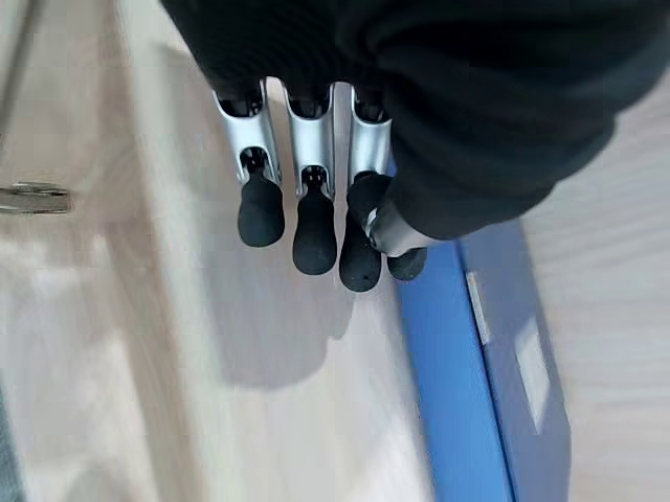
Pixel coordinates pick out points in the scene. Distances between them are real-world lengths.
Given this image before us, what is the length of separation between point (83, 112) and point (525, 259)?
0.37 meters

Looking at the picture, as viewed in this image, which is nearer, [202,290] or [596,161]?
[202,290]

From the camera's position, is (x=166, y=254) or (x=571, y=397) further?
(x=571, y=397)

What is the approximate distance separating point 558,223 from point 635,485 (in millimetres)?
270

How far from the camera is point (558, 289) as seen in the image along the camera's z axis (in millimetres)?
340

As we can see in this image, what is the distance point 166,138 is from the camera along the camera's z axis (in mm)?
109

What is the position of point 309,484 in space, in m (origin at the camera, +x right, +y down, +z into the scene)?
(-0.015, 0.098, 0.149)

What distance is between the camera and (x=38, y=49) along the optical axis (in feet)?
0.47

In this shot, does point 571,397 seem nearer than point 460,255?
No

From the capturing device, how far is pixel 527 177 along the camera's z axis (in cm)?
6.1

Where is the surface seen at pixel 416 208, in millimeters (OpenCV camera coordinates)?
(18, -15, 81)

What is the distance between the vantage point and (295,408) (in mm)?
141

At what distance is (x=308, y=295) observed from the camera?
0.15 meters

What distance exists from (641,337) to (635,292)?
0.04 m

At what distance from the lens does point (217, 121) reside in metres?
0.11

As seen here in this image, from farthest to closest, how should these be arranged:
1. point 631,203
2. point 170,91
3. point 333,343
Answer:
1. point 631,203
2. point 333,343
3. point 170,91

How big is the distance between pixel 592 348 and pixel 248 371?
35.3cm

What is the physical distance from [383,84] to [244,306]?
89mm

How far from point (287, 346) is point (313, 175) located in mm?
71

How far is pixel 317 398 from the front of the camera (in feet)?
0.50

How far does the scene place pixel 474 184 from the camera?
66mm

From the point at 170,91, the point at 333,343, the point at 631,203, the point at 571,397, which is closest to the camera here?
the point at 170,91

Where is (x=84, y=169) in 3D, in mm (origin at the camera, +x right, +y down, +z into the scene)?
(-165, -64, 211)
